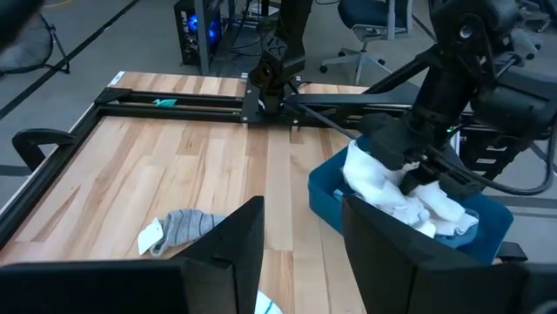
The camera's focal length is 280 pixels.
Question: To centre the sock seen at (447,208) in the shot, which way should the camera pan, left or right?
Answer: right

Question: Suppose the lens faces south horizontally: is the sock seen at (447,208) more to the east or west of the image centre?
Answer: west

